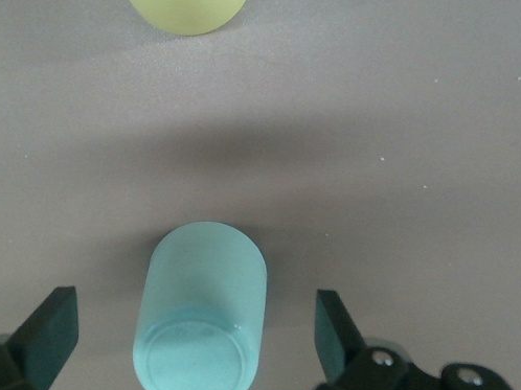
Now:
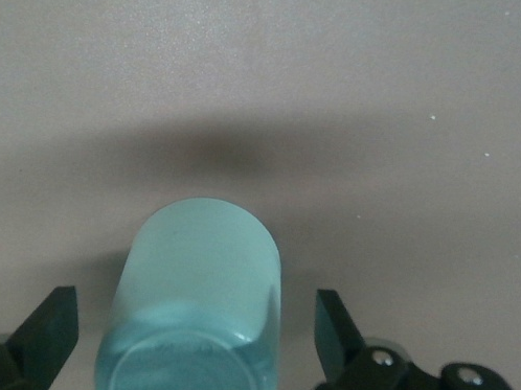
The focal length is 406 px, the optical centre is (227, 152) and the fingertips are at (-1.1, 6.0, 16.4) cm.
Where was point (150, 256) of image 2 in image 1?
[169, 270]
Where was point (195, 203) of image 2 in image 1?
[200, 226]
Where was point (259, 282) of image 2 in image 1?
[251, 288]
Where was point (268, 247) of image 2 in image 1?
[257, 261]
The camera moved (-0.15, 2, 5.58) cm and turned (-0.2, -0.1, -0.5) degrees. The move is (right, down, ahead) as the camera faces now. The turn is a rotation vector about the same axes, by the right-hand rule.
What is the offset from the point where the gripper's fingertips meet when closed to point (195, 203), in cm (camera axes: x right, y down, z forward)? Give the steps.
Same point in image 1: (200, 226)
Lens distortion: small
Without the rotation = (200, 226) rotated by (0.2, 0.1, 0.5) degrees = (200, 224)
Disparity in y = 224 - 203 = 21 px
Pixels from centre = 224 - 152 = 72 px
Depth = (focal length · move down - pixels from centre · move ahead) / disparity = (406 · 2 - 72 · 5.58) / 21 = (812 - 401.76) / 21 = 410.24 / 21 = 19.5 cm
Right of the camera = (x - centre x) · depth / focal length = (195 - 227) · 19.5 / 406 = -1.5 cm
Down from the camera = (y - centre y) · depth / focal length = (203 - 152) · 19.5 / 406 = 2.4 cm
Offset = (right, down, depth) - fingertips = (-1.5, 2.4, 19.5) - (-1.1, 6.0, 16.4) = (-0.4, -3.6, 3.1) cm
Between the fingers? no
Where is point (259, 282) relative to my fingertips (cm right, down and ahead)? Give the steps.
Same point in image 1: (251, 288)
Lens distortion: small, but the parallax is too slight for a reliable depth
Depth ≈ 14.5 cm
Right of the camera = (x - centre x) · depth / focal length = (259 - 227) · 14.5 / 406 = 1.1 cm
Down from the camera = (y - centre y) · depth / focal length = (282 - 152) · 14.5 / 406 = 4.6 cm
Offset = (right, down, depth) - fingertips = (1.1, 4.6, 14.5) - (-1.1, 6.0, 16.4) = (2.2, -1.4, -1.9) cm
Between the fingers? maybe
